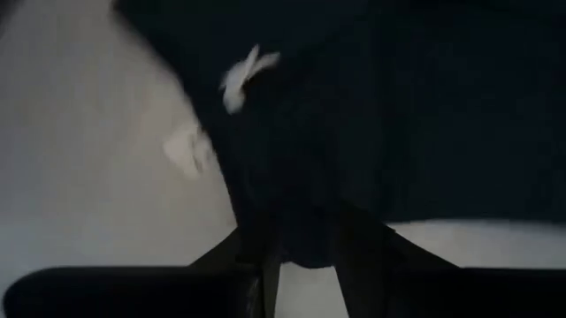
For the next grasp on the small white tag at (187, 147), shift left or shift right? Answer: Left.
pointing at the cloth at (400, 119): required horizontal and vertical move
A rough figure will do. Answer: 7 centimetres to the right, 1 centimetre up.
What is the remaining forward travel for the fingers to reach the small white tag at (187, 147)? A rough figure will do. Answer: 11 centimetres.
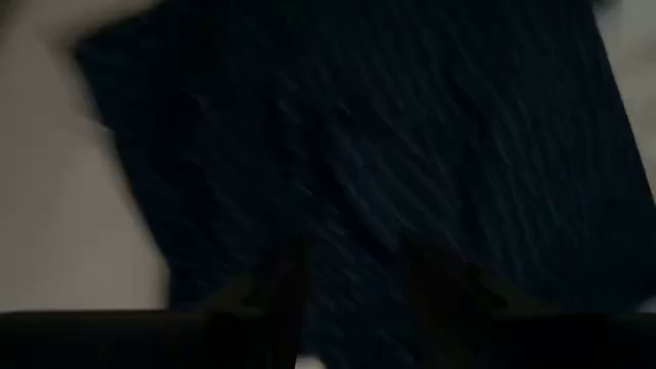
What is the remaining forward travel for the fingers to reach the cloth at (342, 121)? A rough figure will do. Answer: 16 centimetres.
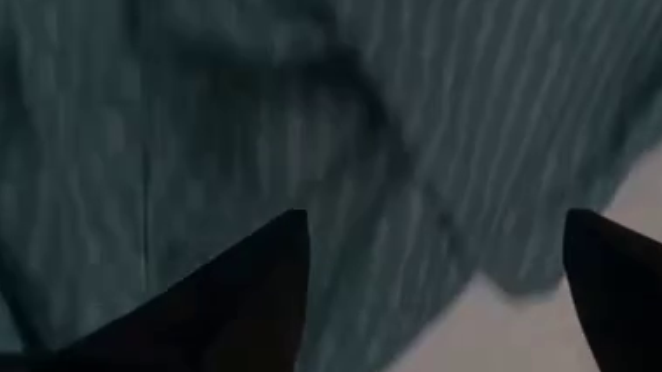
What is the remaining forward travel for the fingers to reach the teal cloth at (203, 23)? A rough figure will do. Answer: 5 centimetres.
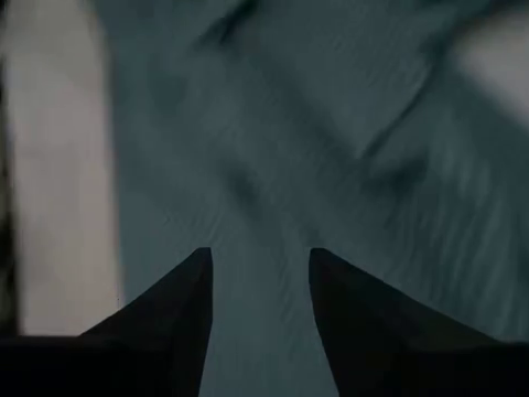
What is the remaining forward travel for the fingers to reach the teal cloth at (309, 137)? A rough figure will do. Answer: 15 centimetres.
